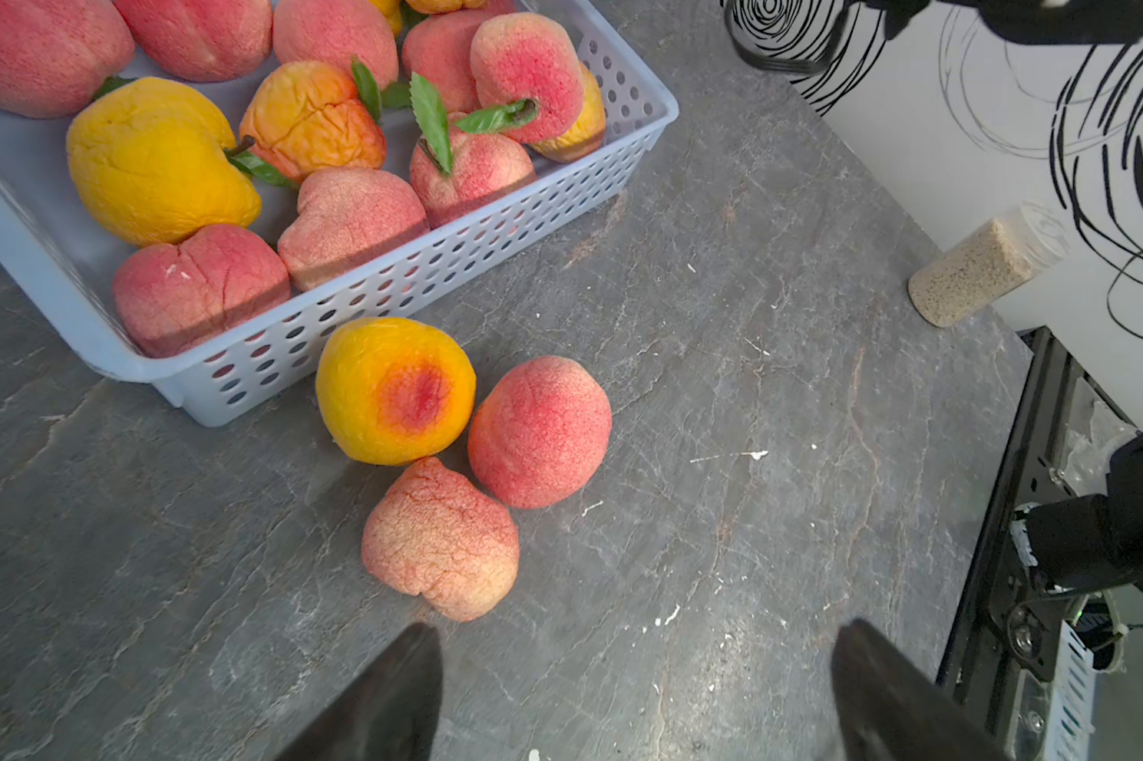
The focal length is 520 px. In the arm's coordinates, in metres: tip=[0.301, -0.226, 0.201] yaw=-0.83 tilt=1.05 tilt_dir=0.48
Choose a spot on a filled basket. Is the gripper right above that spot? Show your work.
Filled basket: at (306, 341)
Spot straight below the gripper: (467, 661)
Error right in the image ~ -0.100 m
Error up in the image ~ 0.122 m
Image right, in the arm's axes = (cos(yaw), sin(yaw)) = (cos(-0.83), sin(-0.83)) = (0.675, -0.738)
Image up, in the arm's axes = (-sin(yaw), cos(yaw)) = (0.738, 0.675)
Move = error right * image right + error up * image up = -0.100 * (0.675, -0.738) + 0.122 * (0.738, 0.675) = (0.023, 0.156) m
New position = tip + move = (0.301, -0.226) + (0.023, 0.156) = (0.324, -0.070) m
Distance to move = sqrt(0.023**2 + 0.156**2) = 0.158 m
Lined up (within 0.02 m)? 0.158 >= 0.02, so no
